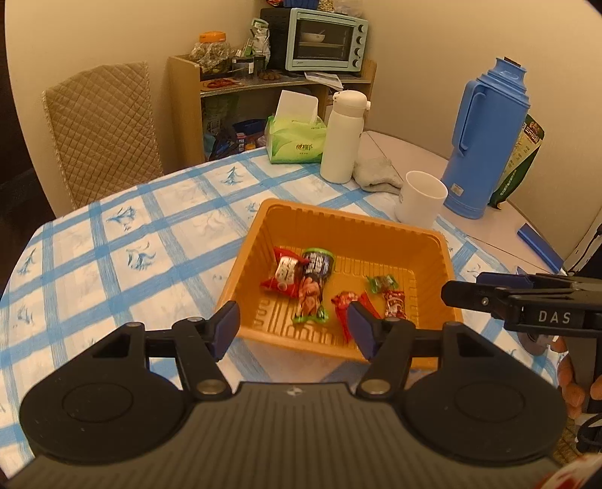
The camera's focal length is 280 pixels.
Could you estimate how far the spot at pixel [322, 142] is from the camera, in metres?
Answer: About 0.578 m from the camera.
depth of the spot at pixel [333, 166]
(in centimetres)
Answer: Estimated at 54.3 cm.
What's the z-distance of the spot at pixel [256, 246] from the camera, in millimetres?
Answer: The camera is 345 mm from the spot at pixel [256, 246].
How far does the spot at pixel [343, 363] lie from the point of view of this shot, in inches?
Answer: Estimated at 11.9 in.
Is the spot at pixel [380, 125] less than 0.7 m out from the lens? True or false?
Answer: false
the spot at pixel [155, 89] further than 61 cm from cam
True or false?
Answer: true
